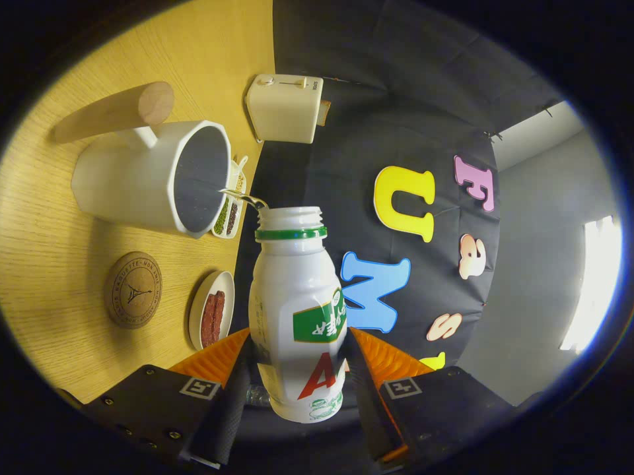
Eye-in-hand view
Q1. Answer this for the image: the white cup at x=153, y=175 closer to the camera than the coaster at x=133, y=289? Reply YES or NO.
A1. YES

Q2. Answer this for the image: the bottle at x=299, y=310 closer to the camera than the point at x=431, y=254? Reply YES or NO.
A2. YES

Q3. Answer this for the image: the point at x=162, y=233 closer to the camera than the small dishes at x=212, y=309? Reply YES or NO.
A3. YES

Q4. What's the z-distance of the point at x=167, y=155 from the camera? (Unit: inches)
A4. About 3.5in

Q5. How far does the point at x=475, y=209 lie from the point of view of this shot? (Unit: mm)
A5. About 985mm

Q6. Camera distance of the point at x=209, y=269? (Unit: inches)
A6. About 16.8in

